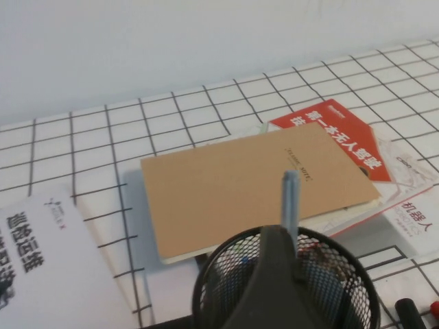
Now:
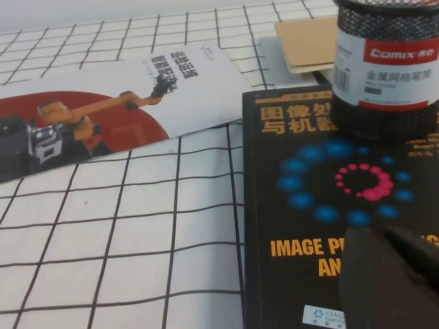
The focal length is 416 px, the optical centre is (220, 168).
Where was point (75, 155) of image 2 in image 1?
out of view
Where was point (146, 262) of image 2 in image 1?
out of view
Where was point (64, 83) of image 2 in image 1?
out of view
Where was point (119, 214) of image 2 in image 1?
out of view
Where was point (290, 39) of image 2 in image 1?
[157, 198]
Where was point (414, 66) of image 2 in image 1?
out of view
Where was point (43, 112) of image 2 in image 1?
out of view
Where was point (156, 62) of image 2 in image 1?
out of view
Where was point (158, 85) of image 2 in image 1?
out of view
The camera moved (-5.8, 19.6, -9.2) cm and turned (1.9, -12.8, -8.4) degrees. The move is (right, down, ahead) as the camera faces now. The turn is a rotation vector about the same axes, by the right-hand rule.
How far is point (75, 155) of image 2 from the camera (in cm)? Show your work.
In image 1: out of view, so can't triangulate
Depth ≈ 40.2 cm
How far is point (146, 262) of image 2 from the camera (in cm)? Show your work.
In image 1: out of view, so can't triangulate
Depth ≈ 29.1 cm
